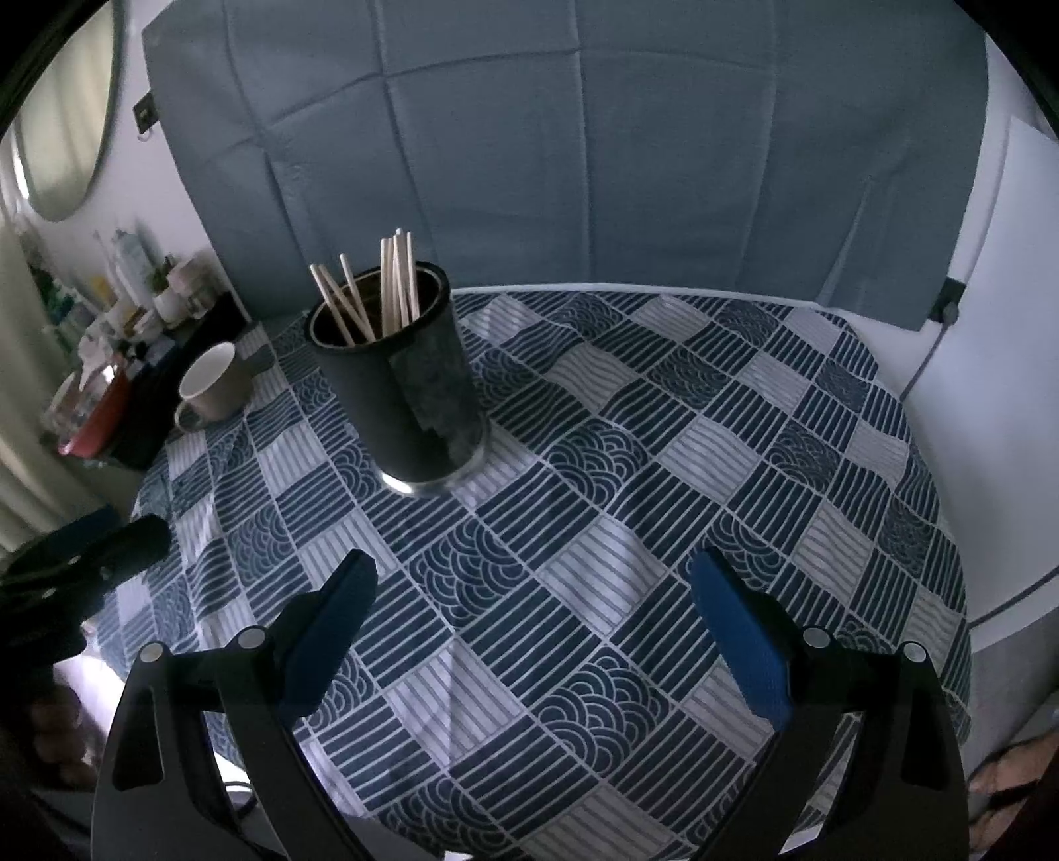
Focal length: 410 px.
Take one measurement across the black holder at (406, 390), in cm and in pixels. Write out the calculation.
Actual size ≈ 9.8 cm
Opposite edges: (344, 411), (467, 360)
Size in pixels = √((467 − 344)² + (411 − 360)²) = 133 px
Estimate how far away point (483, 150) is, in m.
0.366
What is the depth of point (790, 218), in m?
0.371
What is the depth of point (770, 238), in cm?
40.3
